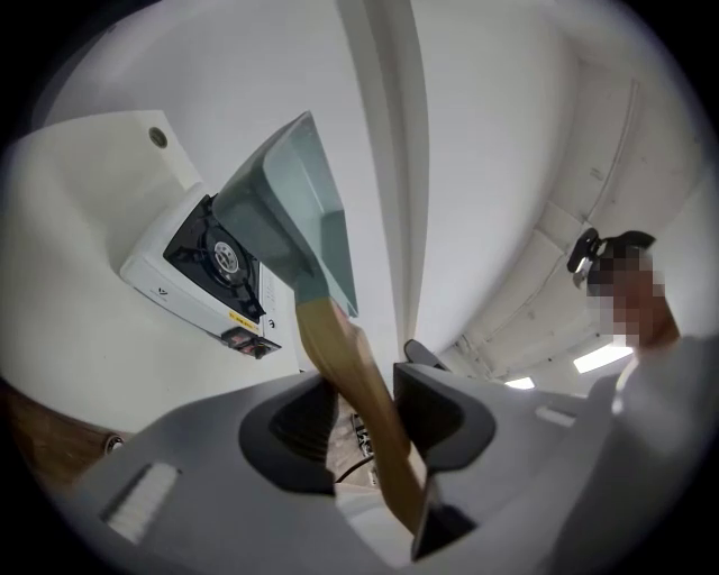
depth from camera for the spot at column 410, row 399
approximately 72 mm
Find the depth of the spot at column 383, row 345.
approximately 2206 mm
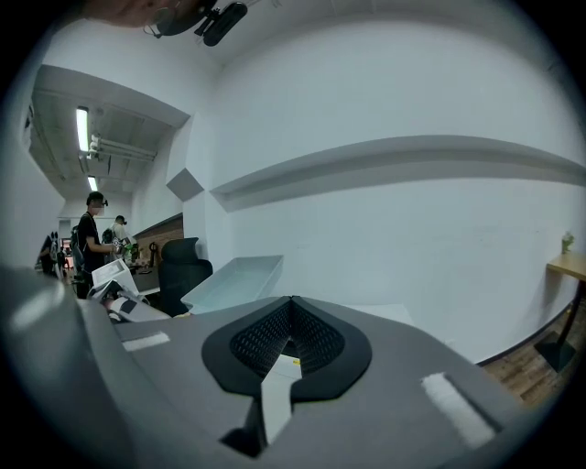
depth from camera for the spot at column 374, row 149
approximately 533 mm
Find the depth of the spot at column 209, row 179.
approximately 852 mm
